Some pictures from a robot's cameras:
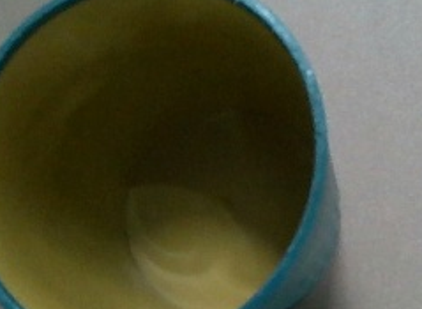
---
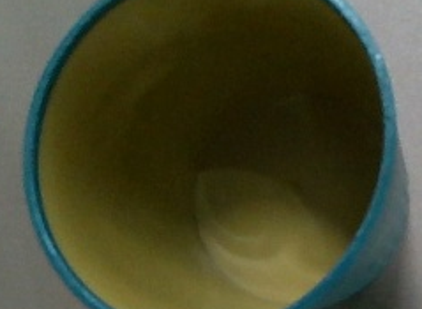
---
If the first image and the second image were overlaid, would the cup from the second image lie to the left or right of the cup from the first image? right
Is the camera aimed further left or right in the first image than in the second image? right
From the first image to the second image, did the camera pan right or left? left
